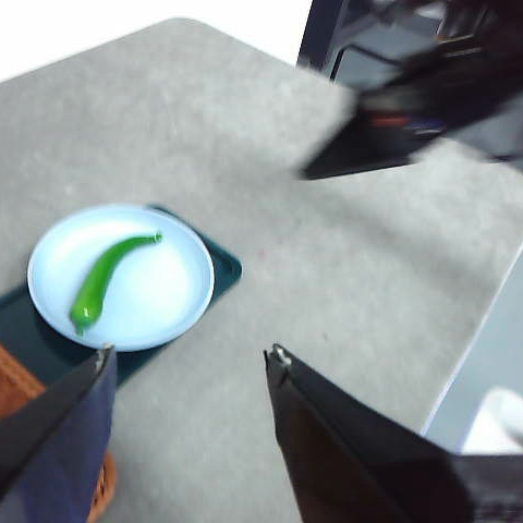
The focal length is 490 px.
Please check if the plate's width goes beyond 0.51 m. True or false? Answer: False
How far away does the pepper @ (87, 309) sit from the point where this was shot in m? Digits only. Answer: 0.513
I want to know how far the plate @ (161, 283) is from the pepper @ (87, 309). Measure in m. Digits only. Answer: 0.098
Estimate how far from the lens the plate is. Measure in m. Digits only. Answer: 0.574
